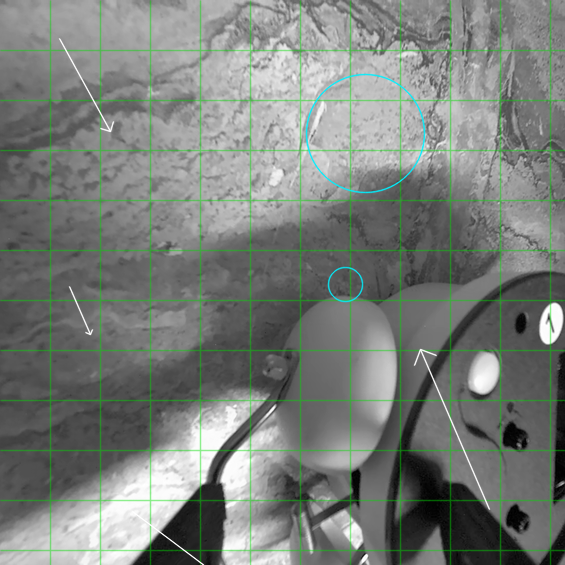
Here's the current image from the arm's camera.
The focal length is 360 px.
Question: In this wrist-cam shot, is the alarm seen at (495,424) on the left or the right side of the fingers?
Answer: right

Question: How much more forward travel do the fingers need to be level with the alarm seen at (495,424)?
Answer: 2.0 centimeters

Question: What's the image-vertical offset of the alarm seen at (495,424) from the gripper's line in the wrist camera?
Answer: up 0.8 centimeters

